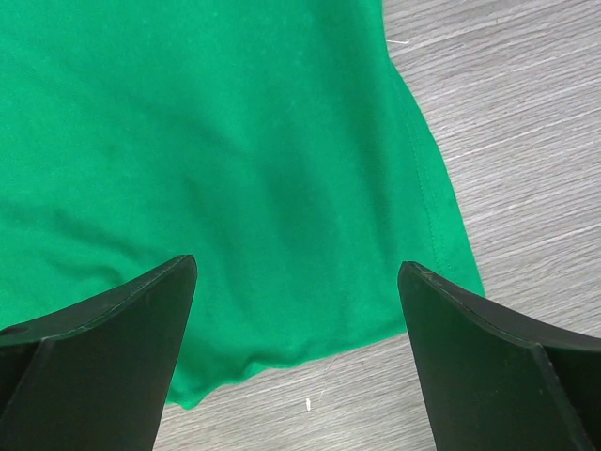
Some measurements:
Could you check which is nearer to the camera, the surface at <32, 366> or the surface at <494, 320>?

The surface at <32, 366>

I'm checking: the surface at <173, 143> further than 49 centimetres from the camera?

No

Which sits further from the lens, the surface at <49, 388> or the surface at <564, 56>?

The surface at <564, 56>

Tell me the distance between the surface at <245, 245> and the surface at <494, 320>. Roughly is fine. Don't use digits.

Fifteen centimetres

